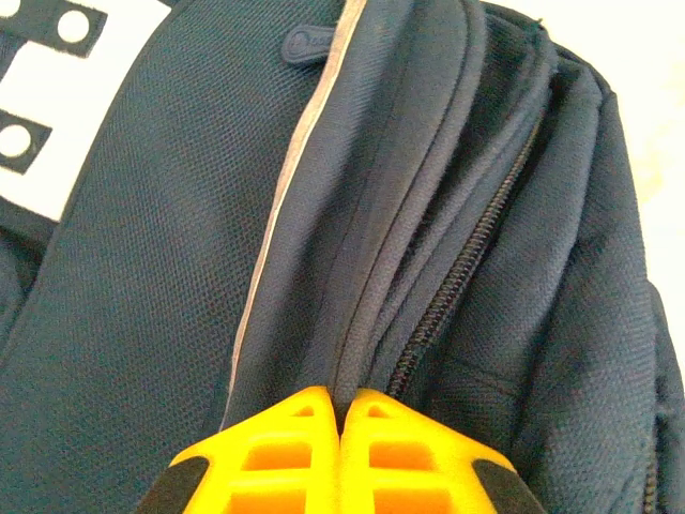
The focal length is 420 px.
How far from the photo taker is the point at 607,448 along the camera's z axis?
7.2 centimetres

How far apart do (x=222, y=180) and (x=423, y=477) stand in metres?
0.11

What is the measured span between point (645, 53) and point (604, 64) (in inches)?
1.17

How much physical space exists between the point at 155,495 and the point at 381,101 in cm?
10.0

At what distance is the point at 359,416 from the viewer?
78 millimetres

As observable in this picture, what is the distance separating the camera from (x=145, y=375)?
0.433ft

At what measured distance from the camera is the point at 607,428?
2.88 inches

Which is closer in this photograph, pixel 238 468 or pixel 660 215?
pixel 238 468

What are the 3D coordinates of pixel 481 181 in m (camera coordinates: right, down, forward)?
(0.035, -0.019, 0.101)

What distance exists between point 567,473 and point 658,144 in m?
0.26

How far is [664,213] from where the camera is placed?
240 mm

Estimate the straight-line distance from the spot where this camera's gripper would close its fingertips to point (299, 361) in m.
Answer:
0.02

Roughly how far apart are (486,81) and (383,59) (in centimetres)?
2.9

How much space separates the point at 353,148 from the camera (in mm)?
113

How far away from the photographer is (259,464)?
72mm

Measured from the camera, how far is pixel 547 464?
0.242 feet

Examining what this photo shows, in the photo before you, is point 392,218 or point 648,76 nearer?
point 392,218

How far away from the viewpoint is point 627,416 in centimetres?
7.4

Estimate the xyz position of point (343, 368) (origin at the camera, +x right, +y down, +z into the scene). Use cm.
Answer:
(0.2, 2.2, 8.5)

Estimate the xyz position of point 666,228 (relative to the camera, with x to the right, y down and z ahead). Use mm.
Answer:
(189, -18, 238)

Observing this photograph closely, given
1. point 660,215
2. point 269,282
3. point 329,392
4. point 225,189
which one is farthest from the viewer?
point 660,215

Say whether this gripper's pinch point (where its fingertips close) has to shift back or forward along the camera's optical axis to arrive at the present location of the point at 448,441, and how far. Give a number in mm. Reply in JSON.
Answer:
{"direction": "back", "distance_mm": 25}

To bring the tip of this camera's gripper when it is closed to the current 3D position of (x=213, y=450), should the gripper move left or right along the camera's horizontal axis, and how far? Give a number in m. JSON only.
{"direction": "left", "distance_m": 0.020}

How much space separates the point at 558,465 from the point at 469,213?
55 mm

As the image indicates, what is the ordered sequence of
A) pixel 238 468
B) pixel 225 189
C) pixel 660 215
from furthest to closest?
pixel 660 215 > pixel 225 189 > pixel 238 468

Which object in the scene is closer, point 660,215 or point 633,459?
point 633,459

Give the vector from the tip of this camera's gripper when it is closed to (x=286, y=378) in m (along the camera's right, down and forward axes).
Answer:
(-0.014, -0.003, 0.020)
